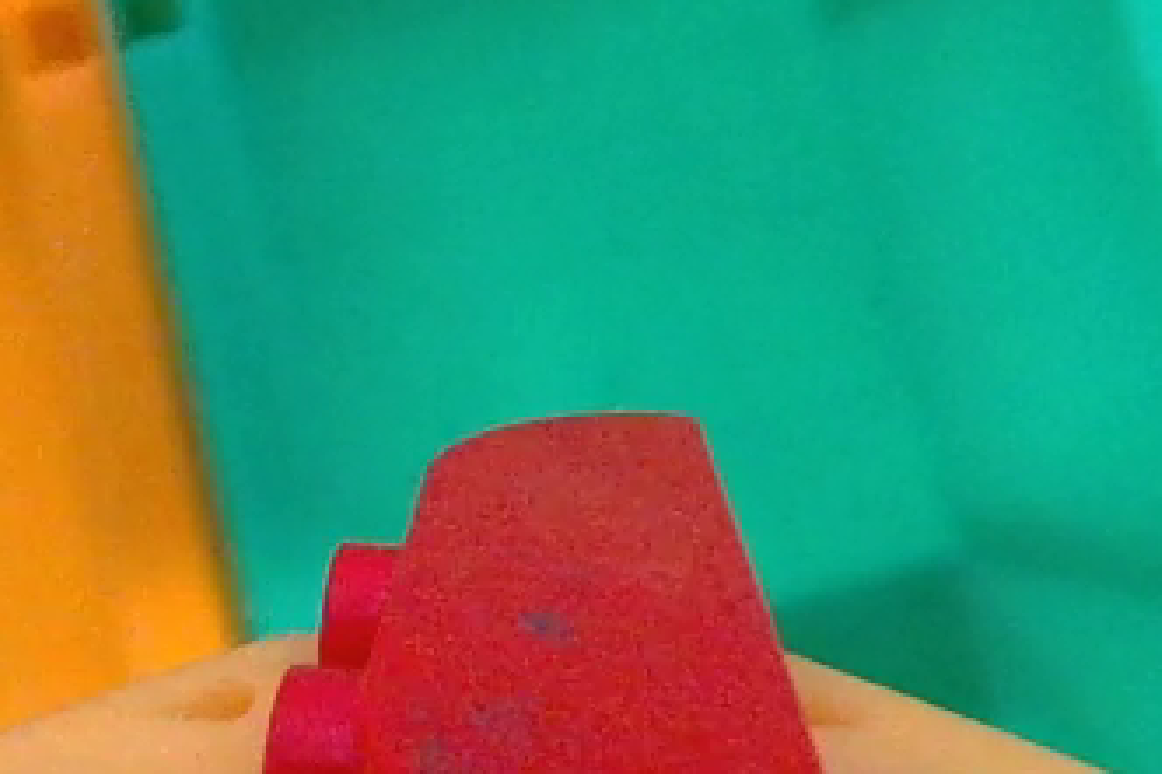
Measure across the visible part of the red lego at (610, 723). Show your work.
Real span ≈ 2.6 cm
Edges: (271, 723), (806, 723)
Apparent span = 806 − 271 = 535 px
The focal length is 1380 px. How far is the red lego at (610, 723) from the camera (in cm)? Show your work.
Depth = focal length × real span / apparent span = 1380 × 2.6 / 535 = 6.7 cm
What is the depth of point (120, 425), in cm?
13.3
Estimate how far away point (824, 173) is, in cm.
22.9
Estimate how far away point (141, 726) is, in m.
0.075
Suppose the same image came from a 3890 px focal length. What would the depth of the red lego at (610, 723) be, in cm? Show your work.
Depth = focal length × real span / apparent span = 3890 × 2.6 / 535 = 18.9 cm
